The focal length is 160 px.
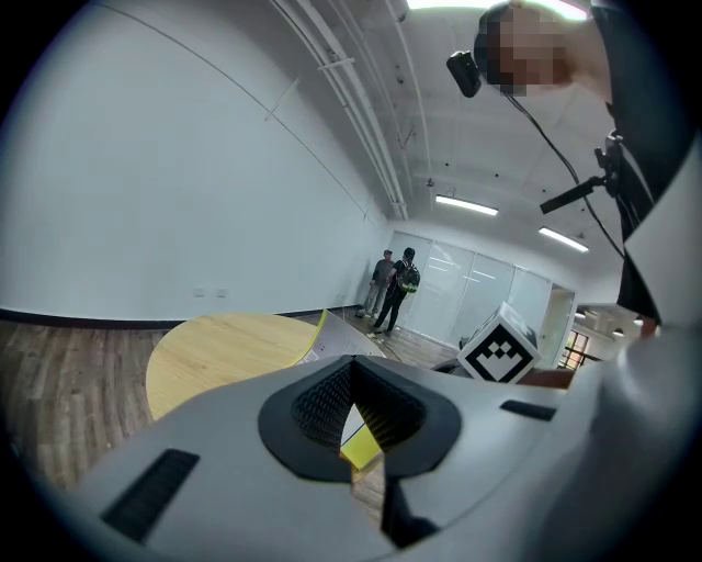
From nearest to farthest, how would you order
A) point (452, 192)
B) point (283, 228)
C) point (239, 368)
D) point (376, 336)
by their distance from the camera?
1. point (239, 368)
2. point (283, 228)
3. point (376, 336)
4. point (452, 192)

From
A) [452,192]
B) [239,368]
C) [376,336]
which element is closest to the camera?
[239,368]

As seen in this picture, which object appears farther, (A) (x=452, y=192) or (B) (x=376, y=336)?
(A) (x=452, y=192)

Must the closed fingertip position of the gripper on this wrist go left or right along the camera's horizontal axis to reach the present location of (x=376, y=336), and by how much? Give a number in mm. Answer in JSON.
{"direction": "right", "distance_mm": 416}

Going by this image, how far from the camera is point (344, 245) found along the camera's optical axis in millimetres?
2941

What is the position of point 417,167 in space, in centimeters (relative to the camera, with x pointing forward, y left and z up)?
(313.6, -142.6, 243.2)

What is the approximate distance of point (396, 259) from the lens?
4.268 metres

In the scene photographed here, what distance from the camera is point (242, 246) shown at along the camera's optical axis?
1.402 meters

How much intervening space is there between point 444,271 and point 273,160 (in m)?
4.007

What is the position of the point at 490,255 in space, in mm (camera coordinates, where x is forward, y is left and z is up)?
(3327, -3350, 539)

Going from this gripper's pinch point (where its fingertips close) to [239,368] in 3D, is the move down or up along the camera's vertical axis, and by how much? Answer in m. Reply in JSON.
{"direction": "down", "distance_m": 0.137}

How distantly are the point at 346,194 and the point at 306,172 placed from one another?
0.889m

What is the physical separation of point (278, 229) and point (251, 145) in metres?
0.877

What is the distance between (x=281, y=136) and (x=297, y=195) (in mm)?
661

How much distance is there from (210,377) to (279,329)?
294 mm

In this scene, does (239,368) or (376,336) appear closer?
(239,368)

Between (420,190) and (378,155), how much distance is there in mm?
2205

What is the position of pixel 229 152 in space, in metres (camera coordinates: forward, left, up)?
(0.962, 0.992, 1.014)

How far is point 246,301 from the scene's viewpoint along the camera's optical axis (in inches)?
63.30

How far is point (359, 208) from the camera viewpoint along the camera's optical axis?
9.665 feet

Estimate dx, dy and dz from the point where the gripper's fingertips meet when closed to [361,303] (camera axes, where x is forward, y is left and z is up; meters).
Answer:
(4.473, -0.235, -0.678)

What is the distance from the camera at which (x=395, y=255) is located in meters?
4.294

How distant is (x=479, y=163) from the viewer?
234.1cm

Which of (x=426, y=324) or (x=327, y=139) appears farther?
(x=426, y=324)

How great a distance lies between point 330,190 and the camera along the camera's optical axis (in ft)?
7.121

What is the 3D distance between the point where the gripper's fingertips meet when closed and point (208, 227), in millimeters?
1589

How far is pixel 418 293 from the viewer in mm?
3967
